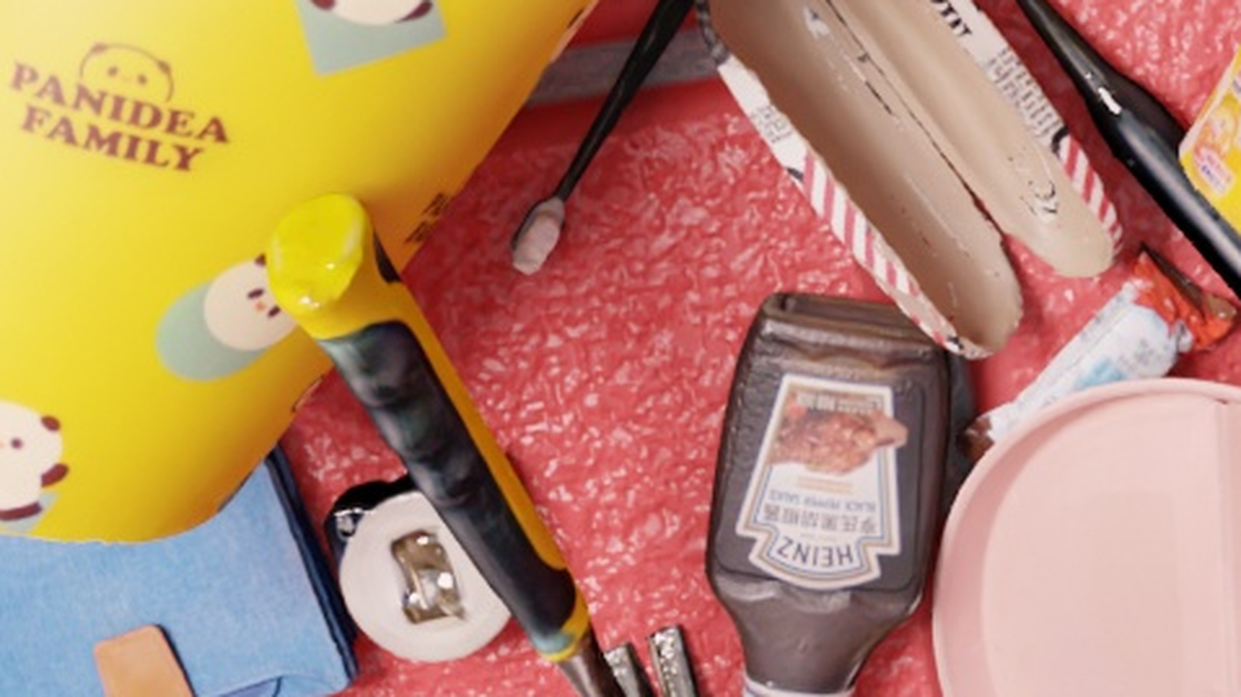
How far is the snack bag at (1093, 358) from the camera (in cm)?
82.9
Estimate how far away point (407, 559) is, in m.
0.818
